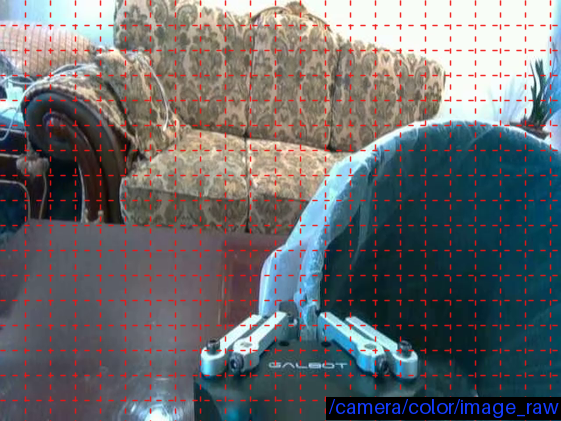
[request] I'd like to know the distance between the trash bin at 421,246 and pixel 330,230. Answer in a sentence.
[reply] distance from the trash bin at 421,246 to pixel 330,230 is roughly 143 mm
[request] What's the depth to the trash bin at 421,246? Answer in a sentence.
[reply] From where the picture was taken, the trash bin at 421,246 is about 301 mm away.
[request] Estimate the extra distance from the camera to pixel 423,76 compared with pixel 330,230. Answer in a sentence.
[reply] The depth offset of pixel 423,76 relative to pixel 330,230 is 1615 mm.
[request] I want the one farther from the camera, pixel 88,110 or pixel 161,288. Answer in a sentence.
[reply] Of pixel 88,110 and pixel 161,288, the one farther from the camera is pixel 88,110.
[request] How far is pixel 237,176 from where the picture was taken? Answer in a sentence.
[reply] Pixel 237,176 is at a depth of 1290 mm.
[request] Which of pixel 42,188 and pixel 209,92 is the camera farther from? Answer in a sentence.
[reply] Of pixel 42,188 and pixel 209,92, the more distant from the viewpoint is pixel 209,92.
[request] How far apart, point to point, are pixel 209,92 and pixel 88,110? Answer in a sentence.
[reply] The distance separating pixel 209,92 and pixel 88,110 is roughly 663 mm.
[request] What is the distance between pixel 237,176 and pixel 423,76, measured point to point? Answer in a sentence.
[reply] Going straight from pixel 237,176 to pixel 423,76 covers 1350 mm.
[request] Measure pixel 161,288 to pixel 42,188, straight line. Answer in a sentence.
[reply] Going straight from pixel 161,288 to pixel 42,188 covers 980 mm.
